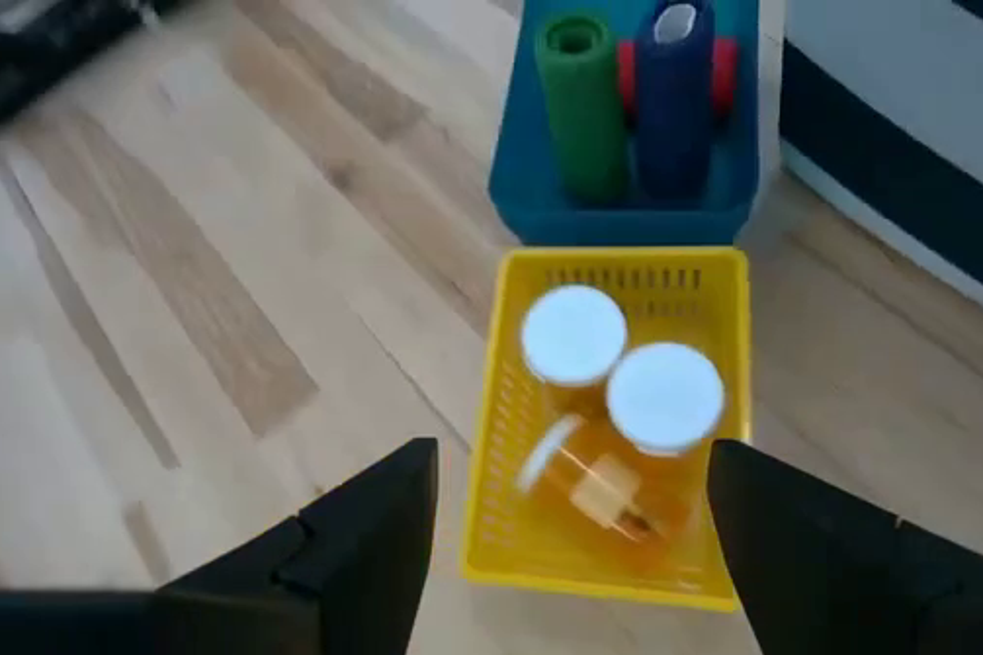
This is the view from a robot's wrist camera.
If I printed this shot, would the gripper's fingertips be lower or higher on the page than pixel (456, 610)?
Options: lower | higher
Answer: higher
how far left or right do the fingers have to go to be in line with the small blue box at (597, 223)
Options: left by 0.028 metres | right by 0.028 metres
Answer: right by 0.028 metres
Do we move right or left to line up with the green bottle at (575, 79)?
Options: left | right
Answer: right
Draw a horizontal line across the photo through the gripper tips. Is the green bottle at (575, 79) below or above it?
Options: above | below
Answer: above
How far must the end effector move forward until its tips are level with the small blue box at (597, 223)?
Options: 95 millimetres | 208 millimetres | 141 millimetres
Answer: 208 millimetres
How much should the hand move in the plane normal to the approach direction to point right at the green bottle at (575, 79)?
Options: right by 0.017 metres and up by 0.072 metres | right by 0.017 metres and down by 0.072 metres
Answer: right by 0.017 metres and up by 0.072 metres
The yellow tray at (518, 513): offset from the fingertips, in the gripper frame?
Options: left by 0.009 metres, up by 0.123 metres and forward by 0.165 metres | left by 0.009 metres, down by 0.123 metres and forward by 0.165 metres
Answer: left by 0.009 metres, down by 0.123 metres and forward by 0.165 metres
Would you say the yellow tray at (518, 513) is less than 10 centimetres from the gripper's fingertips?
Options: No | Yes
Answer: No
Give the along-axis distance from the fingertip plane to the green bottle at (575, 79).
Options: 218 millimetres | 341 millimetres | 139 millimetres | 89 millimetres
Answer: 218 millimetres
